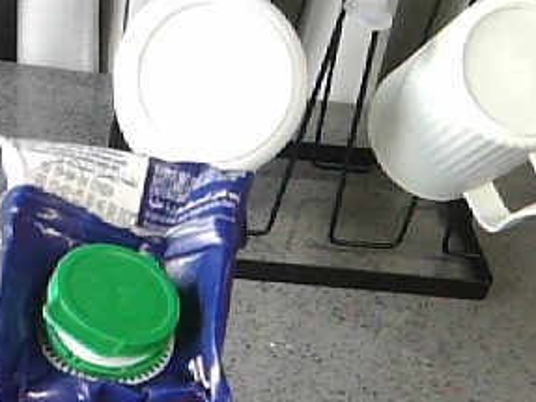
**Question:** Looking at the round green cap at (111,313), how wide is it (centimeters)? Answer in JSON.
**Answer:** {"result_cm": 2.9}

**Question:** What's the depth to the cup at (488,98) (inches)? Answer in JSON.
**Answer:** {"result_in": 16.6}

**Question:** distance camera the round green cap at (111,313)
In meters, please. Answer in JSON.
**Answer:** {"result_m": 0.204}

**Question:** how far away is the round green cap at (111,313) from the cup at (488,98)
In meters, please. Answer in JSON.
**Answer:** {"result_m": 0.276}

